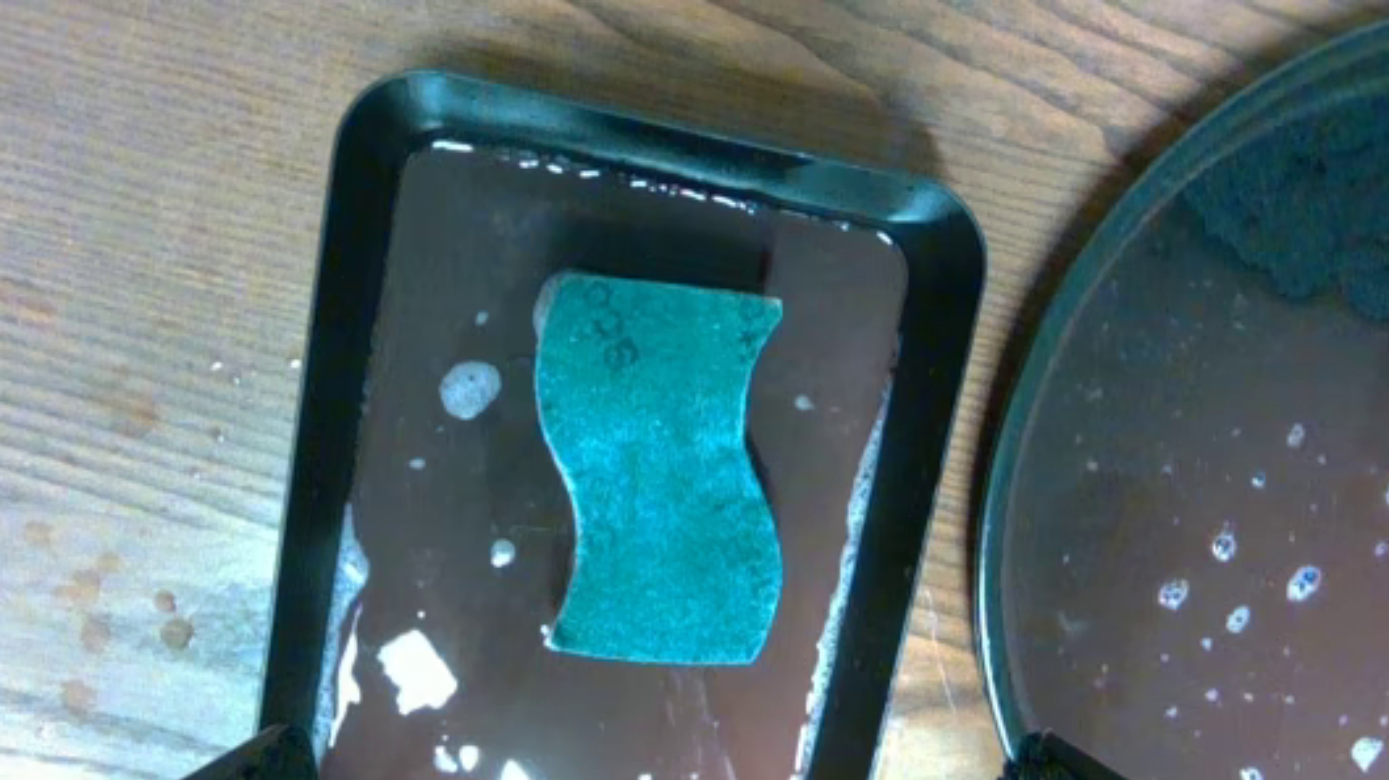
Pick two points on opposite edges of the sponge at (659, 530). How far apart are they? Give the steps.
True size ~ 11.3 cm
Endpoints: (659, 284), (659, 663)
Size in the image = 663 - 284 = 379 px
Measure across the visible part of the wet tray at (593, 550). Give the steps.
True size ~ 19.5 cm
Endpoints: (293, 485), (903, 617)
Size in the image = sqrt((903 - 293)**2 + (617 - 485)**2) = 624 px
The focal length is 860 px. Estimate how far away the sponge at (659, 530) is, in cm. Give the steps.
Depth = focal length * true size / size in the image = 860 * 11.3 / 379 = 25.6 cm
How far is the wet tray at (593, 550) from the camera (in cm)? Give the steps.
Depth = focal length * true size / size in the image = 860 * 19.5 / 624 = 26.9 cm
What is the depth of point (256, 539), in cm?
28.0
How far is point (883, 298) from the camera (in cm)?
28.5
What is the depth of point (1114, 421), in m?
0.30
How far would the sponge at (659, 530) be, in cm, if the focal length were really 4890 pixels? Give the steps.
Depth = focal length * true size / size in the image = 4890 * 11.3 / 379 = 145.8 cm
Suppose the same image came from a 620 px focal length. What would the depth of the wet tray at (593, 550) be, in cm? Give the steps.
Depth = focal length * true size / size in the image = 620 * 19.5 / 624 = 19.4 cm
